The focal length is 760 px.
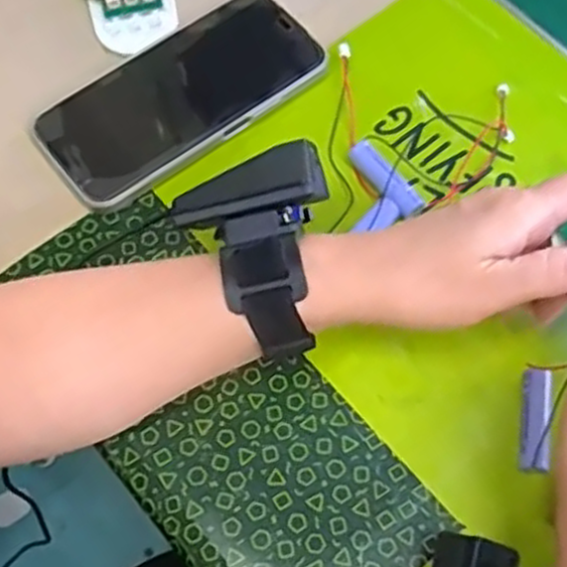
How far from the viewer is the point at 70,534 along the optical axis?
1.067m

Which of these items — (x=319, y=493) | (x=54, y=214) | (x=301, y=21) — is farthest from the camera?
(x=301, y=21)

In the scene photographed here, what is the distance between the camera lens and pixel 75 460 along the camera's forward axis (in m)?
1.091

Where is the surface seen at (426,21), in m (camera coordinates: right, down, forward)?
(0.086, -0.156, 0.466)

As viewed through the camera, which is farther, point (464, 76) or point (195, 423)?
point (464, 76)

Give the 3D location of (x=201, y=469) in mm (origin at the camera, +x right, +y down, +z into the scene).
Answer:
(-39, 88, 357)

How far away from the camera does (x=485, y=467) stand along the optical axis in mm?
351

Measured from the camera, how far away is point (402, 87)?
1.475ft

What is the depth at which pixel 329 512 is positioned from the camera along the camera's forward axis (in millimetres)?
346

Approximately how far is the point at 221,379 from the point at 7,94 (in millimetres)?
216

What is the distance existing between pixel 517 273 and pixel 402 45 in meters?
0.200

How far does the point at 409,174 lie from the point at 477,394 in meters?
0.130

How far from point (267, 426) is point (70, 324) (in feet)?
0.338

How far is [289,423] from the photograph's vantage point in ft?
1.204

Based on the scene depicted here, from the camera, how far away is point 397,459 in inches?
14.04

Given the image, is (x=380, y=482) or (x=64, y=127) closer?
(x=380, y=482)

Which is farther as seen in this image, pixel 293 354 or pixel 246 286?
pixel 293 354

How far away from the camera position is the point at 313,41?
465 mm

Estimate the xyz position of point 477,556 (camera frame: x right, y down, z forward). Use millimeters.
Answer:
(77, 109, 295)

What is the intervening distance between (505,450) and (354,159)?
0.572 feet

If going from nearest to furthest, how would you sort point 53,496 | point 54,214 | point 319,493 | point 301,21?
1. point 319,493
2. point 54,214
3. point 301,21
4. point 53,496

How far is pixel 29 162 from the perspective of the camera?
1.428 feet

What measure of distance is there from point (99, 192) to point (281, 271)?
0.460 feet
